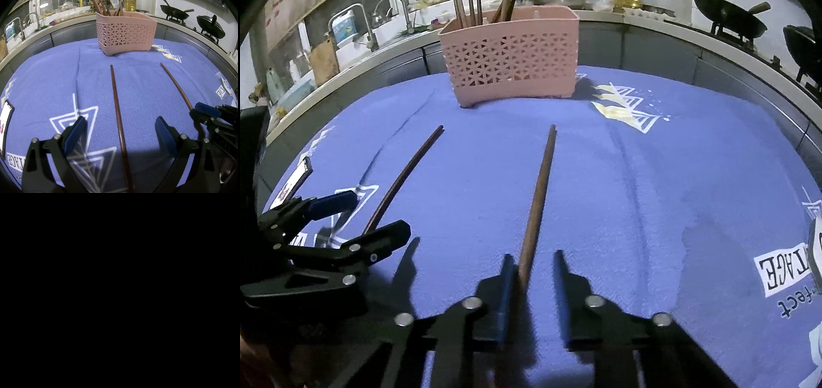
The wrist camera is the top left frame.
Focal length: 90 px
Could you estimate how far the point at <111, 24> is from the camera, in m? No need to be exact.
~0.16 m

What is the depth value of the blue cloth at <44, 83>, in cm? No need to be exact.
~15 cm

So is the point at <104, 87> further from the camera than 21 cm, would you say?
No

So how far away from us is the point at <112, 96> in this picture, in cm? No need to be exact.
~14 cm

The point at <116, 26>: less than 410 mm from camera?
Yes

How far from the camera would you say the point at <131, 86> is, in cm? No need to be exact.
~16 cm

